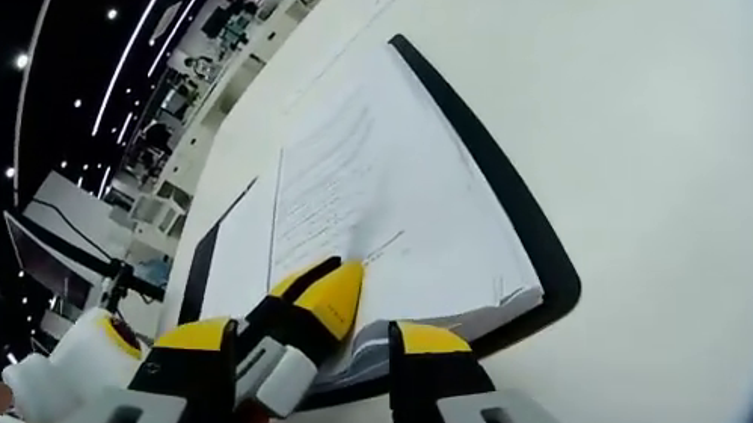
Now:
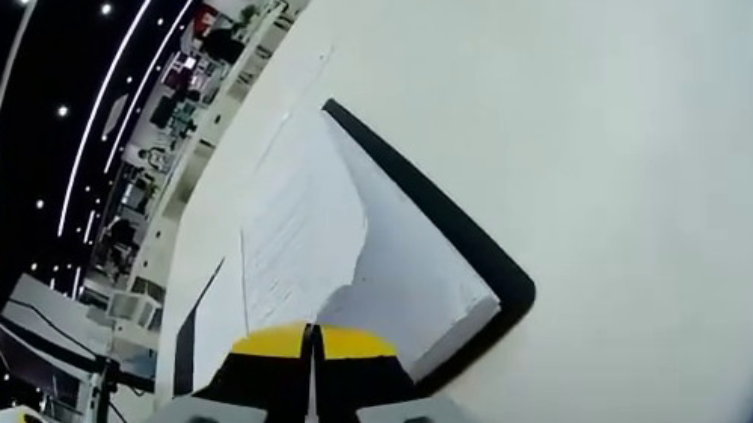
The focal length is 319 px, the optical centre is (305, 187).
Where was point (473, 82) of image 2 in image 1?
[557, 55]
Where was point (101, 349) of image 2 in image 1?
[118, 252]
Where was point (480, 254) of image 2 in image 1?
[535, 237]
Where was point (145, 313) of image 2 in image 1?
[167, 218]
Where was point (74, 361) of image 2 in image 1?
[89, 264]
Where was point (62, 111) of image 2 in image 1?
[111, 14]
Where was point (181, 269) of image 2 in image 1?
[210, 181]
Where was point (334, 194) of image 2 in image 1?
[390, 132]
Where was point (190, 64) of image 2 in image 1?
out of view
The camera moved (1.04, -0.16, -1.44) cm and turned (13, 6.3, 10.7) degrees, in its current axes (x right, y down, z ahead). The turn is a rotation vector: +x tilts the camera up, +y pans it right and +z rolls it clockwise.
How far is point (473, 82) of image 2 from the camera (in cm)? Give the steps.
In image 1: (557, 55)
Lens distortion: too large to triangulate
Depth: about 18.0 cm
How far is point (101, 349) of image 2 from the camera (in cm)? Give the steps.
In image 1: (118, 252)
Lens distortion: too large to triangulate
Depth: about 324.0 cm
